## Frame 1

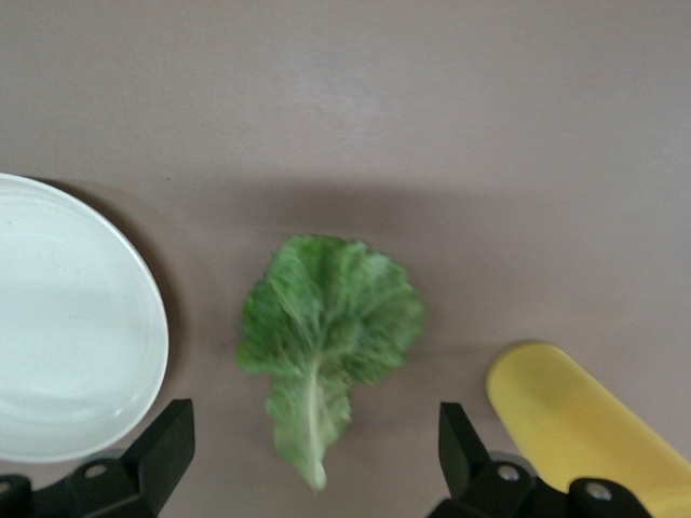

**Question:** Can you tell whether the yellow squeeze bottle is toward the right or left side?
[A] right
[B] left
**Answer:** [A]

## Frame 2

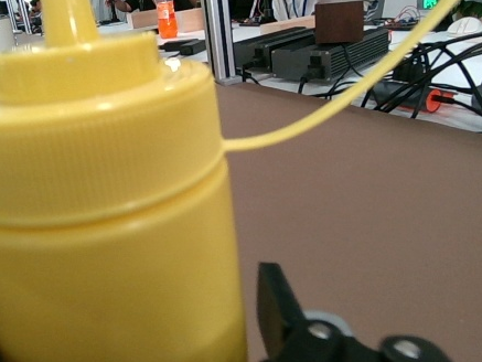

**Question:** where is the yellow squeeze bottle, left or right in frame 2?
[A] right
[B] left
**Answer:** [B]

